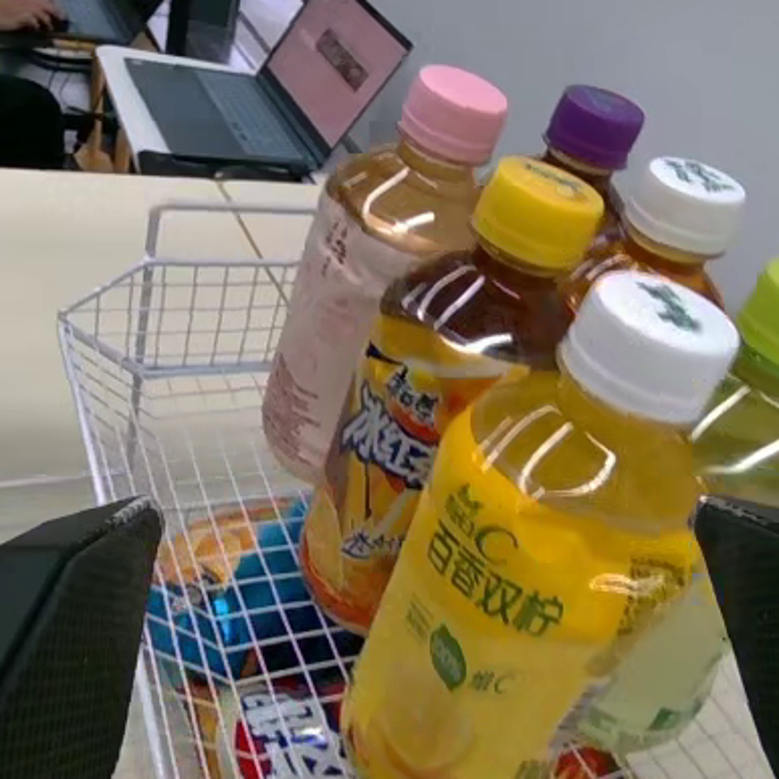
1. If this photo were printed on thin paper and held up to a light, would the laptop look to the right or left of the yellow cap seen at (537, 212) when seen from the back?
Right.
2. If the yellow cap seen at (537, 212) is the target, which direction of camera turn would correct the aim, left or right?
Right.
3. Which direction should the laptop be pushed, toward the camera or away from the camera, so it ends up the same distance from the lens as the pink cap seen at (453, 112)?
Toward the camera.
4. To grab the laptop from the side while staying clear of the purple cap seen at (596, 126), approach from its left or right side, camera's view?
Left.
